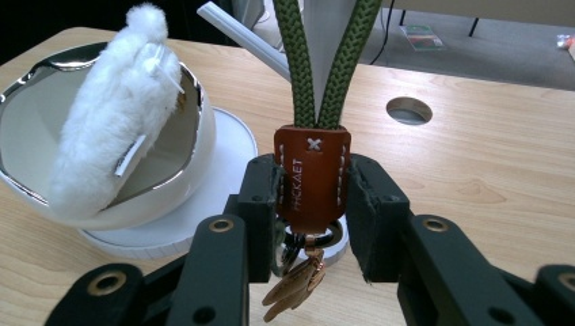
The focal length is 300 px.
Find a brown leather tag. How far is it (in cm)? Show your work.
Position in the image: (312, 150)
Opposite edges: (310, 233), (312, 129)
Size in the image = sqrt((312 - 310)^2 + (233 - 129)^2) = 104 px
Real size: about 3.0 cm
Distance from the camera = focal length * real size / size in the image = 300 * 3.0 / 104 = 8.7 cm
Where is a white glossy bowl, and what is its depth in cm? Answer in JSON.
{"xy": [162, 182], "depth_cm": 18.1}
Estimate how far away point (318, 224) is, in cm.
8.7
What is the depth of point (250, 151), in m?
0.277
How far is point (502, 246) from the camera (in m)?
0.223
